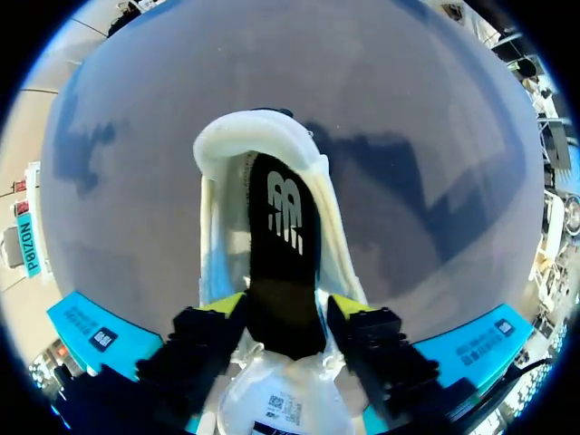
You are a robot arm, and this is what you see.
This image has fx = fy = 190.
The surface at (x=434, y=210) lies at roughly seventeen centimetres from the camera.
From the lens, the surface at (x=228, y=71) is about fifteen centimetres away.
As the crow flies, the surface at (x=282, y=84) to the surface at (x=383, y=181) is fourteen centimetres.
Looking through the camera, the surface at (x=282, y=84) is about fifteen centimetres away.
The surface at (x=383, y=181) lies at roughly seventeen centimetres from the camera.
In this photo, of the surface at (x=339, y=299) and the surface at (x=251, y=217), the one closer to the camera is the surface at (x=339, y=299).
